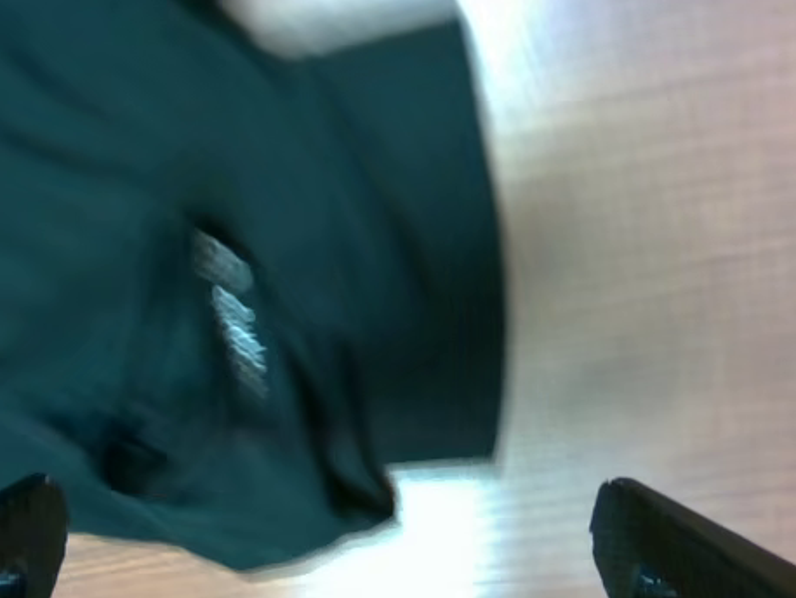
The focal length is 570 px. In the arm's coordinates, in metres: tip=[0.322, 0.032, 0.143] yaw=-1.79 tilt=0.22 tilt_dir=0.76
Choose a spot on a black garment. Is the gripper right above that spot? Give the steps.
Black garment: pixel (30, 131)
Spot straight below the gripper: (398, 276)
Offset right in the image ≈ -0.169 m
Offset up in the image ≈ 0.058 m
Image right, in the arm's axes = (cos(yaw), sin(yaw)) = (cos(-1.79), sin(-1.79)) = (-0.217, -0.976)
Image up, in the arm's axes = (-sin(yaw), cos(yaw)) = (0.976, -0.217)
Move = offset right × image right + offset up × image up = -0.169 × (-0.217, -0.976) + 0.058 × (0.976, -0.217) = (0.093, 0.152) m
Goal = tip + move = (0.322, 0.032) + (0.093, 0.152) = (0.415, 0.184) m
Length of the move = √(0.093² + 0.152²) = 0.178 m
Lined up (within 0.02 m)? 0.178 ≥ 0.02, so no
